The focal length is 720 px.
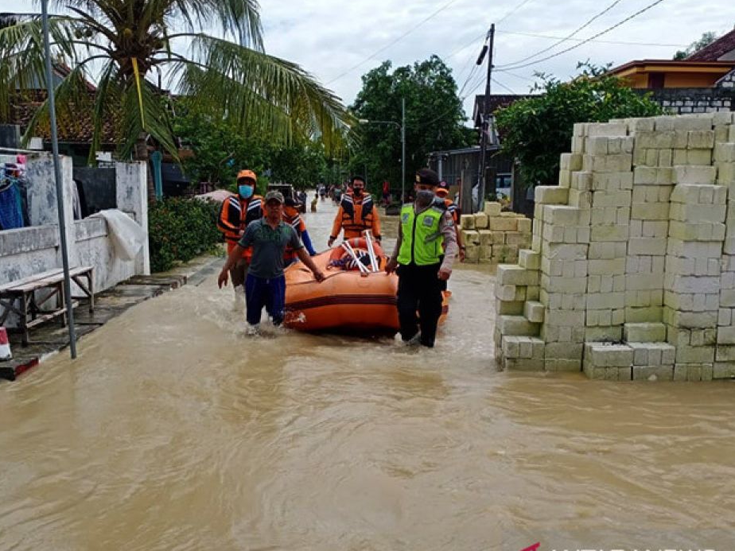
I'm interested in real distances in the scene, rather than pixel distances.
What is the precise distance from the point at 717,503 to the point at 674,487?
0.79ft

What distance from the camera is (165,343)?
755cm

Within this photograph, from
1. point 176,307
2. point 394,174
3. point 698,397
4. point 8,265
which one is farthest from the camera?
point 394,174

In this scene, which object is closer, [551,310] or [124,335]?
[551,310]

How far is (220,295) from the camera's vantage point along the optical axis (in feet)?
34.1

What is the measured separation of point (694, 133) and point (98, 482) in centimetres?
514

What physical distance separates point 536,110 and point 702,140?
377 inches

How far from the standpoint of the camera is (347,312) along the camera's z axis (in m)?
7.48

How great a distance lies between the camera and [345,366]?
6.70m

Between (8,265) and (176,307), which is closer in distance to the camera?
(8,265)

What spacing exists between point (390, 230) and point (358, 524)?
23390mm

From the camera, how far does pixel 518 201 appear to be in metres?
21.0

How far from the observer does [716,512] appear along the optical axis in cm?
379

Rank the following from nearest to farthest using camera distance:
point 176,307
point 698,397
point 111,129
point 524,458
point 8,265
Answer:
point 524,458, point 698,397, point 8,265, point 176,307, point 111,129

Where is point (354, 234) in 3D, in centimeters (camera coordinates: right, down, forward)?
(-18, -56, 968)

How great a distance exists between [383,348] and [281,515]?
147 inches

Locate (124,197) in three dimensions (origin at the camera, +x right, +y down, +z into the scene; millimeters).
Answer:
(-3894, -1249, 11402)

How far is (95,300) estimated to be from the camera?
9361 millimetres

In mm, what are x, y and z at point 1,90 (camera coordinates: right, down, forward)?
(-5286, -2680, 10254)

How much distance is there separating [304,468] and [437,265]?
298 cm

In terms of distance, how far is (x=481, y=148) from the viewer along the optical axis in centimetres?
2308

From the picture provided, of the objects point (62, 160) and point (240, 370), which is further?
point (62, 160)

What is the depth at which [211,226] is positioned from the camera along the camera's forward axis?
15987 millimetres
